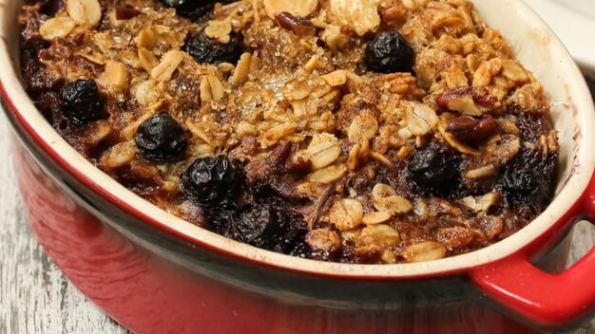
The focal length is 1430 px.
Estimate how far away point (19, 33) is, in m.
0.273
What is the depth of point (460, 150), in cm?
25.3
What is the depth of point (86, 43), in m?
0.269
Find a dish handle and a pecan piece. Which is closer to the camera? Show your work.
Dish handle: pixel (589, 270), depth ≈ 23.0 cm
Pecan piece: pixel (468, 101), depth ≈ 25.9 cm
Comparison: 23.0 < 25.9
Closer to the camera: dish handle
